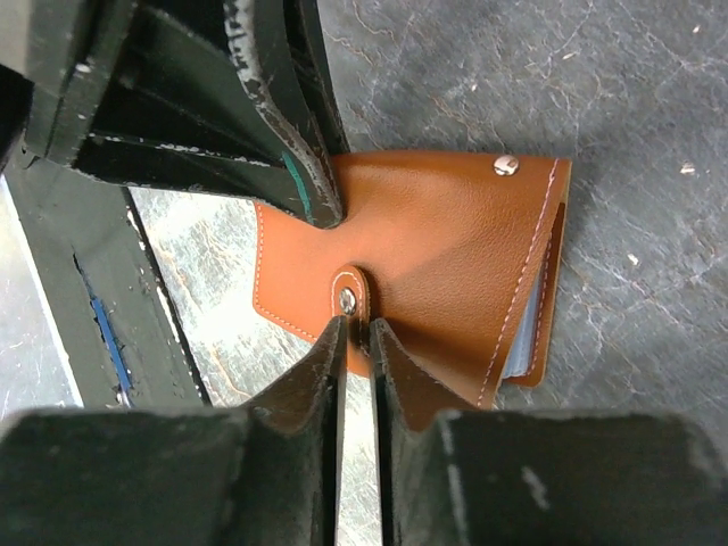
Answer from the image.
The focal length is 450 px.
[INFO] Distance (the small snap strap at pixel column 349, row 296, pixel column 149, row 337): 153 mm.
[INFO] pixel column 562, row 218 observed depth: 124 mm.
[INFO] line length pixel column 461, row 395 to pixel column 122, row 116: 117 mm.
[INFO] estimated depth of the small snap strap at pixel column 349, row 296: 151 mm.
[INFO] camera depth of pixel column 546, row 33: 128 mm.
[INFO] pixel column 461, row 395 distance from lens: 137 mm.
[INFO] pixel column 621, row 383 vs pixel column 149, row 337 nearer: Pixel column 621, row 383.
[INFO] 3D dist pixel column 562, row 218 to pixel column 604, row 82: 39 mm.
